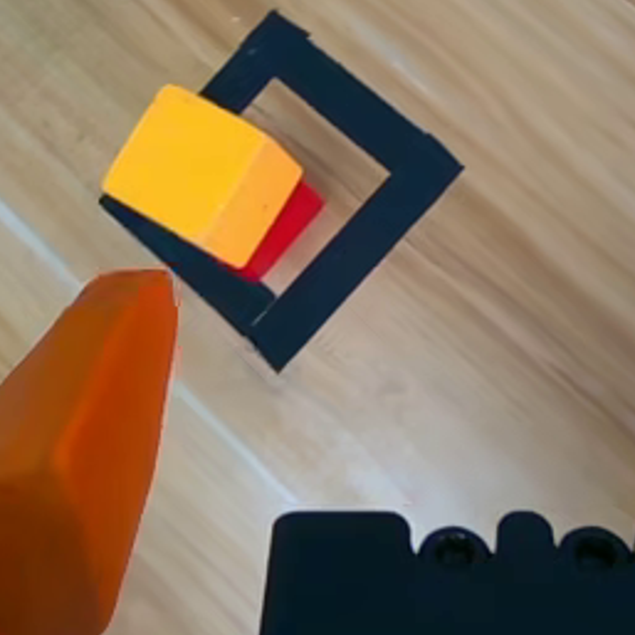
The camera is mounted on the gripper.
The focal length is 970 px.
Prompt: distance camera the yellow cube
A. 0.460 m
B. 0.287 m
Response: B.

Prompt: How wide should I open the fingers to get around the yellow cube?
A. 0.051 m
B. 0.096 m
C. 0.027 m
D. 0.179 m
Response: A.

